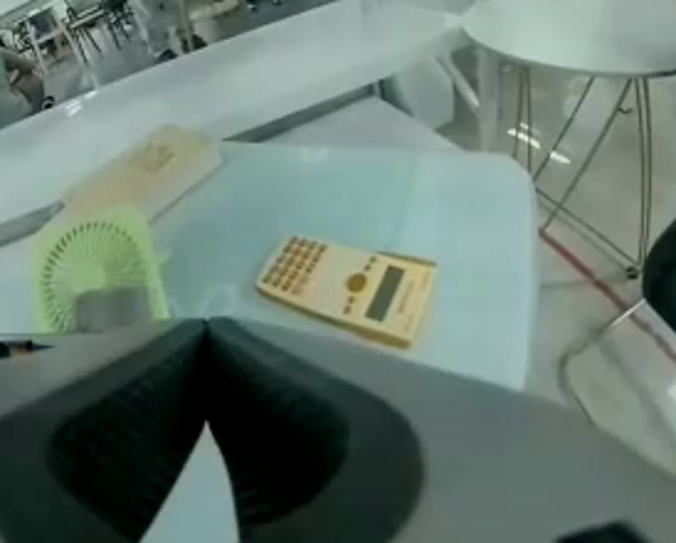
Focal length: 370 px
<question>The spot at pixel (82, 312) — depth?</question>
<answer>11 inches</answer>
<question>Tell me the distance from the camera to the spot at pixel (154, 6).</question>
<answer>73 inches</answer>
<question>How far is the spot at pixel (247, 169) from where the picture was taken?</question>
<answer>20 inches</answer>
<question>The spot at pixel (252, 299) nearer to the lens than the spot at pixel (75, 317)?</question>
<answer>No</answer>
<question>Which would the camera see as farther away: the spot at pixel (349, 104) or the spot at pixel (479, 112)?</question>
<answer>The spot at pixel (349, 104)</answer>
